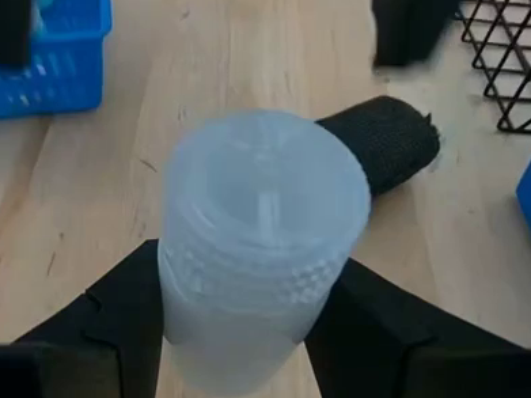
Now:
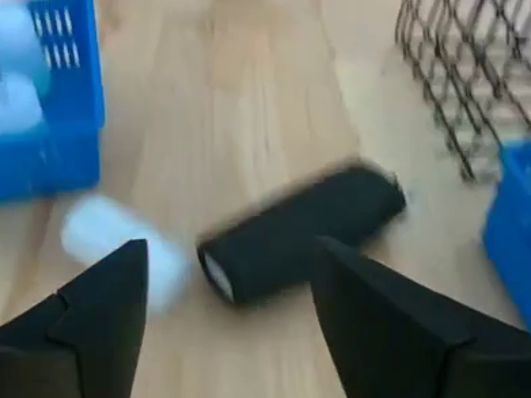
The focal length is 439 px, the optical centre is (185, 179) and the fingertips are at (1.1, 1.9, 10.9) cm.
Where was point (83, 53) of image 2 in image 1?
out of view
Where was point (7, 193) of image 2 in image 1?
out of view
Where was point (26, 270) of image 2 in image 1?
[17, 193]
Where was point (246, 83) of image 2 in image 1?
[268, 11]
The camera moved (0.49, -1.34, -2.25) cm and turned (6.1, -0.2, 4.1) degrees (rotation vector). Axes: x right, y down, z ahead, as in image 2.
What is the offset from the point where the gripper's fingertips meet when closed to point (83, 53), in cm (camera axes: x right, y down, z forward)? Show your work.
Match in image 1: out of view, so can't triangulate
Depth by eye ≈ 33.0 cm
Right of the camera = (x − centre x) × depth ÷ focal length = (83 − 185) × 33.0 ÷ 439 = -7.7 cm
Down from the camera = (y − centre y) × depth ÷ focal length = (53 − 179) × 33.0 ÷ 439 = -9.5 cm
Offset = (right, down, depth) − fingertips = (-7.7, -9.5, 33.0) − (1.1, 1.9, 10.9) = (-8.8, -11.4, 22.1) cm
Between the fingers? no
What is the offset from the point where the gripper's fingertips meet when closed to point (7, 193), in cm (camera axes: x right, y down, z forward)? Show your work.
Match in image 1: out of view, so can't triangulate
Depth by eye ≈ 25.1 cm
Right of the camera = (x − centre x) × depth ÷ focal length = (7 − 185) × 25.1 ÷ 439 = -10.2 cm
Down from the camera = (y − centre y) × depth ÷ focal length = (193 − 179) × 25.1 ÷ 439 = 0.8 cm
Offset = (right, down, depth) − fingertips = (-10.2, 0.8, 25.1) − (1.1, 1.9, 10.9) = (-11.3, -1.1, 14.2) cm
Between the fingers? no
